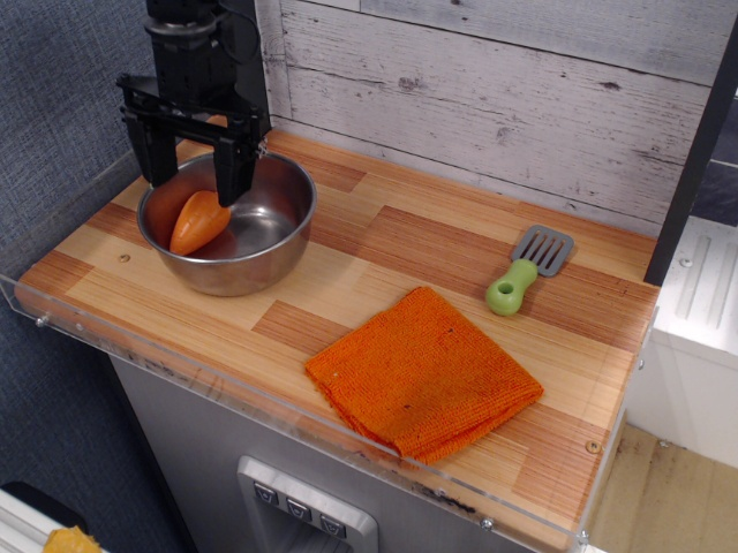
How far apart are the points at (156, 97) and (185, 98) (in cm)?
2.2
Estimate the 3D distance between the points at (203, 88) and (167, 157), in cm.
7.4
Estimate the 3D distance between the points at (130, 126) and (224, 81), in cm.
6.5
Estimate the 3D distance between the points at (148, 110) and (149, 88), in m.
0.017
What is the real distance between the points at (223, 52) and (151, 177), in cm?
9.7
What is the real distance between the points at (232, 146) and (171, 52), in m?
0.062
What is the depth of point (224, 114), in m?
0.410
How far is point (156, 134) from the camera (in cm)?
44.9
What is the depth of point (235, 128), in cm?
41.8
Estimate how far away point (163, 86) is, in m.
0.413
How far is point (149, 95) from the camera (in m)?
0.423
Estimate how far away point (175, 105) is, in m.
0.414
